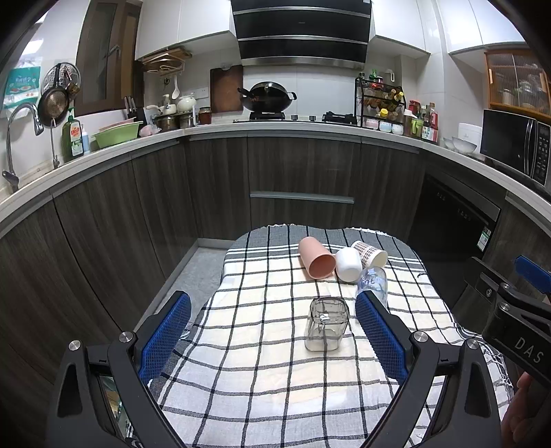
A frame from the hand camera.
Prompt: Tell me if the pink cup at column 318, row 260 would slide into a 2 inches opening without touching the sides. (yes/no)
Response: no

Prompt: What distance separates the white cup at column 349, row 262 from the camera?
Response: 18.9 inches

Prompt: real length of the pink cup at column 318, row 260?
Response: 4.7 inches

